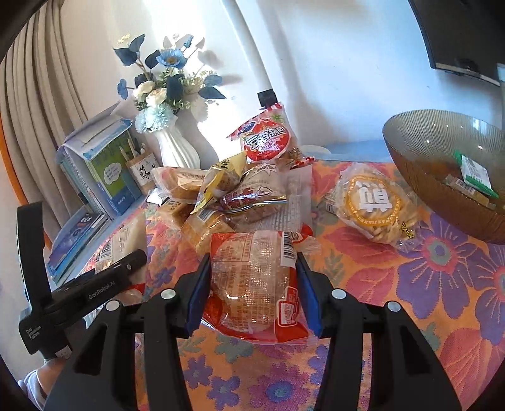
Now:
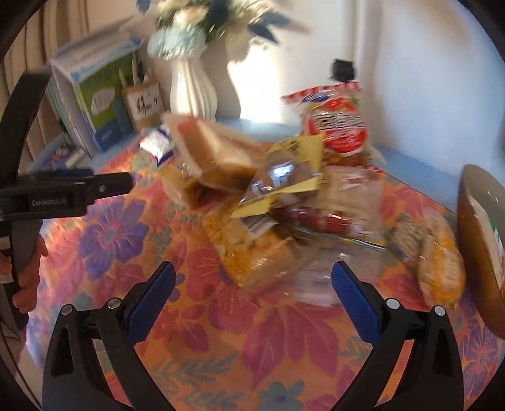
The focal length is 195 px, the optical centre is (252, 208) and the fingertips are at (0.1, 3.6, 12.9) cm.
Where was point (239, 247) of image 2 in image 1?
[197, 231]
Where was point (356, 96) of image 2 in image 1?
[278, 113]
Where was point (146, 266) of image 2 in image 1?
[152, 270]
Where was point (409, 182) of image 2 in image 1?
[354, 159]
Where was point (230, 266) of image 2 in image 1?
[192, 243]
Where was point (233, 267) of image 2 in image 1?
[194, 243]
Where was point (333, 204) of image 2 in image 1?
[245, 186]
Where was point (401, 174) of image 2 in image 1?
[348, 156]
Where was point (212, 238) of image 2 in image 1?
[186, 234]
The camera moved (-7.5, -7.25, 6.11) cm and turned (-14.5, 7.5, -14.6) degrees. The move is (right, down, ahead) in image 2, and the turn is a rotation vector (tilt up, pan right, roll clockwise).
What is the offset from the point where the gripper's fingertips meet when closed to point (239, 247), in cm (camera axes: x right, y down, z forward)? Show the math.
Match in image 1: (197, 231)
Lens distortion: small
Corrected for the turn = (197, 231) rotated by (14.5, -7.5, 14.6) degrees = (170, 163)
Shift in y = 163 - 247 = -84 px
Pixels from centre = 163 - 208 = -45 px
Depth = (focal length * move down - pixels from centre * move ahead) / shift = (195 * (-7.25) - (-45) * 6.11) / (-84) = (-1413.75 - (-274.95)) / (-84) = -1138.8 / (-84) = 13.6 cm
Right of the camera = (x - centre x) * depth / focal length = (239 - 252) * 13.6 / 195 = -0.9 cm
Down from the camera = (y - centre y) * depth / focal length = (247 - 208) * 13.6 / 195 = 2.7 cm
Offset = (right, down, depth) - fingertips = (-0.9, 2.7, 13.6) - (0.1, 3.6, 12.9) = (-1.0, -0.9, 0.7) cm
Between the fingers? maybe
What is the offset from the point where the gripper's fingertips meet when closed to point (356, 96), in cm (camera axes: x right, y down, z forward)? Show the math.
Match in image 1: (278, 113)
Lens distortion: too large to triangulate
Estimated depth ≈ 18.5 cm
Right of the camera ≈ 12.7 cm
Down from the camera ≈ -13.7 cm
Offset = (right, down, depth) - fingertips = (12.7, -13.7, 18.5) - (0.1, 3.6, 12.9) = (12.6, -17.3, 5.6) cm
Between the fingers? no
